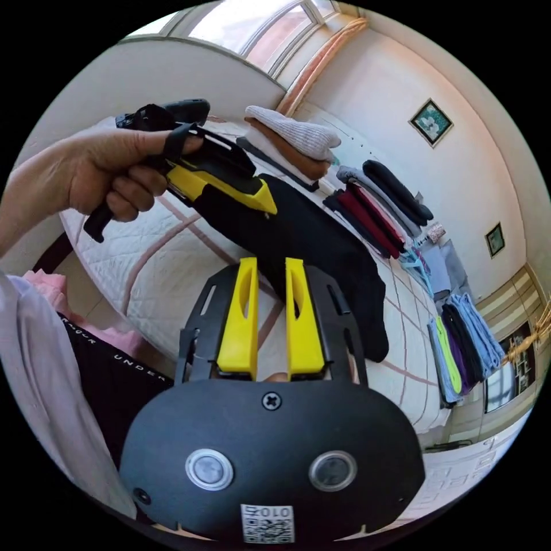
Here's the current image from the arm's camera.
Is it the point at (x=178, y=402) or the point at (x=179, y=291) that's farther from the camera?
point at (x=179, y=291)
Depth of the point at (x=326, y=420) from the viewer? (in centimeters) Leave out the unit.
3.9
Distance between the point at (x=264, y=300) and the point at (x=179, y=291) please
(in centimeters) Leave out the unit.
11.8
